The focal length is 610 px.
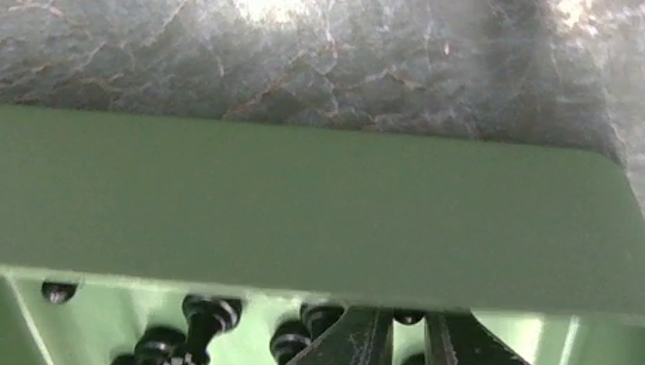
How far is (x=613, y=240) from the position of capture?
0.105 meters

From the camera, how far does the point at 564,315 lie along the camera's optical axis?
0.091 m

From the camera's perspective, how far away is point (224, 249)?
0.108 m

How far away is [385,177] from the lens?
0.125 metres

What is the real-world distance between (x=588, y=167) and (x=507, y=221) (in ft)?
0.100

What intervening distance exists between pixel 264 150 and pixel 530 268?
6.4 cm

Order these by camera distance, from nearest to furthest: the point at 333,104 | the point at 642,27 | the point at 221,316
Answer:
the point at 642,27 < the point at 333,104 < the point at 221,316

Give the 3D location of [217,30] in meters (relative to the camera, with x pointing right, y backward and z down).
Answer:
(-0.023, -0.142, -0.034)

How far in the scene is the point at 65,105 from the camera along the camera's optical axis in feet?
0.535

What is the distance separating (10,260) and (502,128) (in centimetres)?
10.2

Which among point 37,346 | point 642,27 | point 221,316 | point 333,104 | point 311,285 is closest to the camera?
point 311,285

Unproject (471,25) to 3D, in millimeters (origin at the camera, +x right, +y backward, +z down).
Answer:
(32, -128, -34)

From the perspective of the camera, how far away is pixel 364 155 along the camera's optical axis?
0.440 ft

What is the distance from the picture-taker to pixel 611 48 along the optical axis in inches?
4.86

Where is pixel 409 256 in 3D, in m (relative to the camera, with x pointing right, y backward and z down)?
(0.015, -0.104, 0.013)

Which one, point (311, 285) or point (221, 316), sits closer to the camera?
point (311, 285)

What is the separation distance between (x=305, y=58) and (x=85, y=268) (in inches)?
2.58

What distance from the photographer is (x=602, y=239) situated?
105 millimetres

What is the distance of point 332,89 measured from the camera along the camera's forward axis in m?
0.144

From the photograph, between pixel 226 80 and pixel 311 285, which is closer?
pixel 311 285

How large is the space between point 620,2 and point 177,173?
97mm

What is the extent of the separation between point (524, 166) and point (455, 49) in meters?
0.030

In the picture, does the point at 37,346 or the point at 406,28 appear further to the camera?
the point at 37,346
